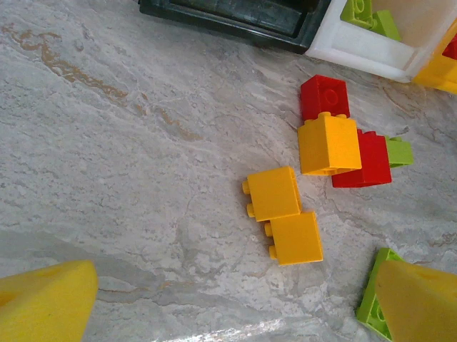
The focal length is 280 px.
If the gripper drifted off the yellow lego at (327,138) and ended up over the small green lego at (398,149), which way did it drift, left or right? Answer: right
In a Ken Burns effect going from the small green lego at (398,149) to the yellow lego at (327,138), does the view drift right or left? Answer: left
